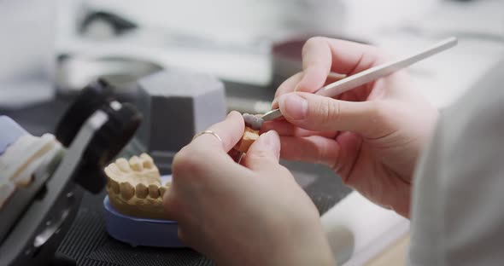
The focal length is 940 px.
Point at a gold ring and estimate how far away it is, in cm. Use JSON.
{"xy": [208, 132], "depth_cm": 65.0}
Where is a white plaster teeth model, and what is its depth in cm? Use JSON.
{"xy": [136, 187], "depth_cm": 71.7}
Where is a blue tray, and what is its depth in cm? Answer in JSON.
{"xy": [141, 229], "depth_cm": 71.3}
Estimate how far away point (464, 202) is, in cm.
51.3
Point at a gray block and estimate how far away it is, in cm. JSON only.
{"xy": [177, 111], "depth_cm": 82.6}
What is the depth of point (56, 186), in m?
0.615
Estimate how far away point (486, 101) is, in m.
0.503
